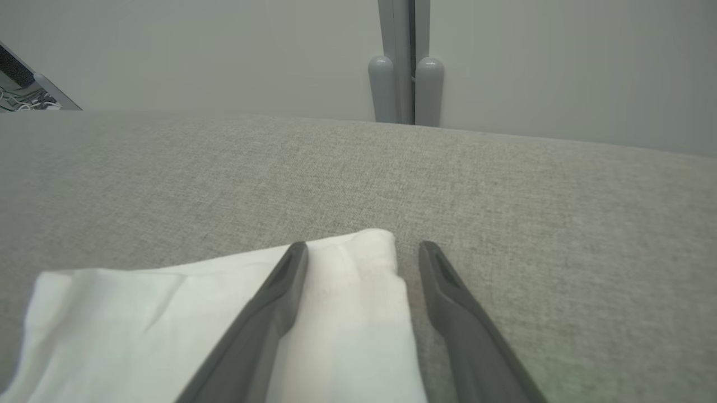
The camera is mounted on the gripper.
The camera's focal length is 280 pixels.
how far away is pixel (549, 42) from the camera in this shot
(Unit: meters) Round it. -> 0.31 meters
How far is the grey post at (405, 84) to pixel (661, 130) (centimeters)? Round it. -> 34 centimeters
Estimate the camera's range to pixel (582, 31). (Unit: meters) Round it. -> 0.29 meters
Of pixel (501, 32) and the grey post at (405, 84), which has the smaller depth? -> Pixel (501, 32)
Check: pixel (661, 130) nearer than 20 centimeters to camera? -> No
